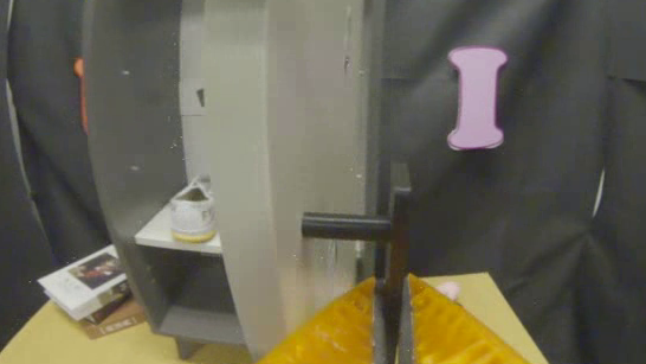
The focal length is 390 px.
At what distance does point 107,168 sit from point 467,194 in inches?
35.71

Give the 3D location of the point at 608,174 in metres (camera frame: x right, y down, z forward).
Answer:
(0.857, -0.001, 0.953)

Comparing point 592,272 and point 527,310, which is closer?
point 592,272

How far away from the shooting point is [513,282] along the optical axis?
1197 mm

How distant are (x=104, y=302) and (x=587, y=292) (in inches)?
54.99

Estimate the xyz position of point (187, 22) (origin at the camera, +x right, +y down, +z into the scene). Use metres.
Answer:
(-0.276, -0.341, 0.665)

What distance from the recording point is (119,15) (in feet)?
1.551

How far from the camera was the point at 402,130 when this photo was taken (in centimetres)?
97.0

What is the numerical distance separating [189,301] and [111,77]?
1.534 ft

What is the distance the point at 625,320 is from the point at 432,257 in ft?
2.237

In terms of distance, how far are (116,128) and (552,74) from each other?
3.482ft

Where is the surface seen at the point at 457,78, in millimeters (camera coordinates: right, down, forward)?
(343, -302, 922)

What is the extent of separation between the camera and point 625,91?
0.822 metres

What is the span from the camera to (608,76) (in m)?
0.877

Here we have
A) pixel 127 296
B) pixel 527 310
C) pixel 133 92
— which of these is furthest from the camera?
pixel 527 310

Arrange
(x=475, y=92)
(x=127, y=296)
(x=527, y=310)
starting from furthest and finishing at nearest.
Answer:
(x=527, y=310)
(x=475, y=92)
(x=127, y=296)

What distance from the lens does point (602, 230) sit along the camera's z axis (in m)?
0.984

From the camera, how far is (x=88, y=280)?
0.723 meters

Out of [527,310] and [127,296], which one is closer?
[127,296]

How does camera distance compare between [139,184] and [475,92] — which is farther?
[475,92]

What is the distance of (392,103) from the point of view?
0.946m

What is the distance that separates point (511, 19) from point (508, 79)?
192 mm

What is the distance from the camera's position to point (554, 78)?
916 millimetres
